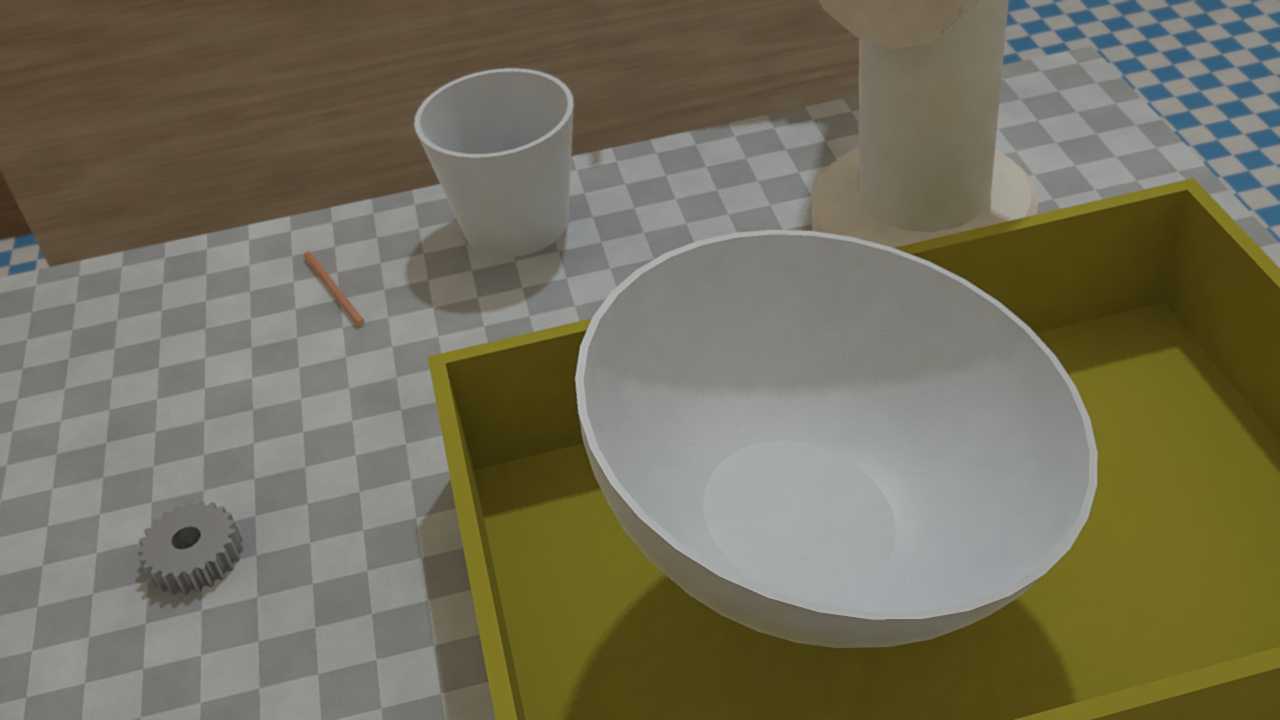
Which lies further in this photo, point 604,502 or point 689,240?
point 689,240

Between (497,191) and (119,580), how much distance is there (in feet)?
0.920

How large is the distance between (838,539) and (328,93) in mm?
665

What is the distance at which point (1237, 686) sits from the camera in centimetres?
47.4

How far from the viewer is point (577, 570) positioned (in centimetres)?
62.6

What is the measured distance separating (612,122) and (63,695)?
681 mm

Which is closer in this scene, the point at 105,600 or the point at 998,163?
the point at 105,600

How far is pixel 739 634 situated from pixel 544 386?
0.492ft

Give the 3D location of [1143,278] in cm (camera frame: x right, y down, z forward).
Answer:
(25.6, -4.1, 70.2)

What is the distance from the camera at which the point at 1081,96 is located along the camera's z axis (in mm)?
866

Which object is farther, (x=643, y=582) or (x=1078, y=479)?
(x=643, y=582)

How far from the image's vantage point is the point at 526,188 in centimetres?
76.5

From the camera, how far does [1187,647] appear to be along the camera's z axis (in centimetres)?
56.5

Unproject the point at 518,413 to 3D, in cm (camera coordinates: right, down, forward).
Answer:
(-5.8, 2.6, 66.0)

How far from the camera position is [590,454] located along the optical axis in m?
0.493

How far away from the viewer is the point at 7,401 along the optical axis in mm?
755

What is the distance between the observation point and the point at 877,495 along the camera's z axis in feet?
1.907

